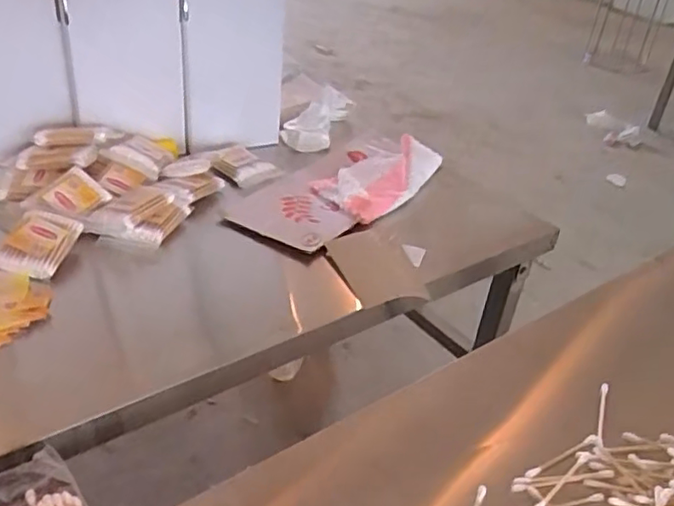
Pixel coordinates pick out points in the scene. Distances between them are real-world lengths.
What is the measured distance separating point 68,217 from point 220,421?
0.62 metres

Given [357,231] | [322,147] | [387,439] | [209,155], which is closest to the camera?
[357,231]

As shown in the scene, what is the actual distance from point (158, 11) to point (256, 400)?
69.9 cm

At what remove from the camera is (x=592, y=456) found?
1.409 feet

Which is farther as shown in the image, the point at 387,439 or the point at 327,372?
the point at 387,439

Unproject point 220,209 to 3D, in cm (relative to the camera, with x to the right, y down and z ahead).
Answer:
(-13.4, -5.1, 70.5)

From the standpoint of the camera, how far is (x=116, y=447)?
99.5cm

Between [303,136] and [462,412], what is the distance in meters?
1.08

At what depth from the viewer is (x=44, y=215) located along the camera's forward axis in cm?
60.5

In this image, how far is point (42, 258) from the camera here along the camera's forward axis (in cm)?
56.1

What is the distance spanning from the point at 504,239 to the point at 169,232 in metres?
0.40

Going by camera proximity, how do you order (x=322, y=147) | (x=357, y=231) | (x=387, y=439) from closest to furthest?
1. (x=357, y=231)
2. (x=322, y=147)
3. (x=387, y=439)

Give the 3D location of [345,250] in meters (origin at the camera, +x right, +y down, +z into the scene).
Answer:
(0.010, -0.002, 0.663)

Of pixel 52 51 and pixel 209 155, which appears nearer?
pixel 52 51

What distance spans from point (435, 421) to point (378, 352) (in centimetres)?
53.2

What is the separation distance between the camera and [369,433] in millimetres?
1700

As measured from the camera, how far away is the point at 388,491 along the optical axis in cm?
167.0

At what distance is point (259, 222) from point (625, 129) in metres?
2.41

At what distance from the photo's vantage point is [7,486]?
36.1cm

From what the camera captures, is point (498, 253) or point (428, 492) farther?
point (428, 492)

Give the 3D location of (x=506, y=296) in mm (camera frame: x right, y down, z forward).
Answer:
(224, 57, 806)

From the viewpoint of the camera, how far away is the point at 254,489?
1420 mm

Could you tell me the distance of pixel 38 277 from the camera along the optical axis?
0.57 metres
